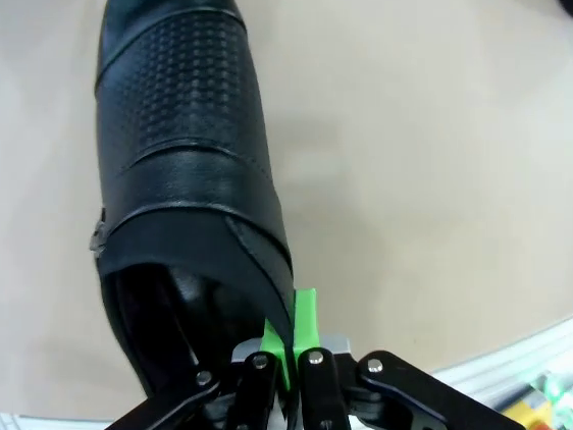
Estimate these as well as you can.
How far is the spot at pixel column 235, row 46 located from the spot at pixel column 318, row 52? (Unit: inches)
2.8 inches
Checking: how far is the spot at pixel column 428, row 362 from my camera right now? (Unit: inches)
9.7 inches
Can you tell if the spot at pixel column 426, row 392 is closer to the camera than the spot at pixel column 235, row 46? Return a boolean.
True
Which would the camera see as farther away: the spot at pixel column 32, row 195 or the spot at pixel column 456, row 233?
The spot at pixel column 456, row 233
